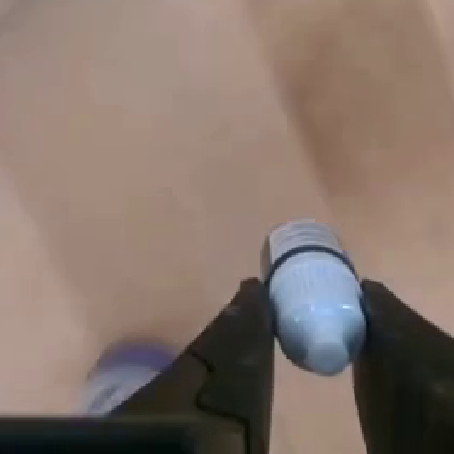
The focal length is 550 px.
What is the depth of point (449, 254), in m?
0.177
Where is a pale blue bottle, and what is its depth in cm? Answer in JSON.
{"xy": [310, 306], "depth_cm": 9.0}
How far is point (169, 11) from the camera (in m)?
0.166
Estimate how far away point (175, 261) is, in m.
0.183
